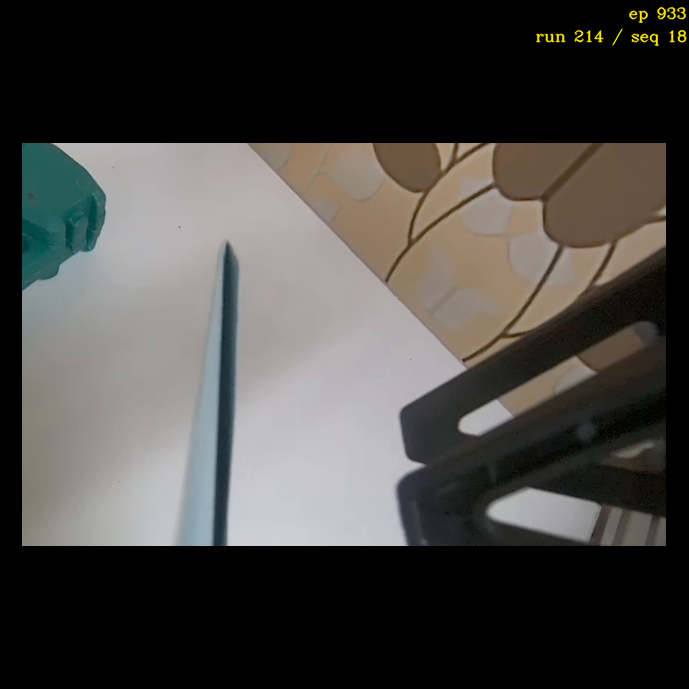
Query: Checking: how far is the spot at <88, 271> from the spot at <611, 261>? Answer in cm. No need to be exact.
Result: 48
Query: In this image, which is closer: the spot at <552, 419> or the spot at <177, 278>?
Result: spot at <552, 419>
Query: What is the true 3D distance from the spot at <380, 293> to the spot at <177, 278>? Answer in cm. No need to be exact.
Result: 23
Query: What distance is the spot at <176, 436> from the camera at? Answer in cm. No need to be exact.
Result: 32
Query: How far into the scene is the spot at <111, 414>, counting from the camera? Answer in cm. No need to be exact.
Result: 30
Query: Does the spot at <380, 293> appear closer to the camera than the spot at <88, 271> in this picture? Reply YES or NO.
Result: NO
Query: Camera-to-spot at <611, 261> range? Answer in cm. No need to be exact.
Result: 56
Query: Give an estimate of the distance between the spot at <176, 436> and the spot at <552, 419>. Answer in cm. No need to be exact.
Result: 27
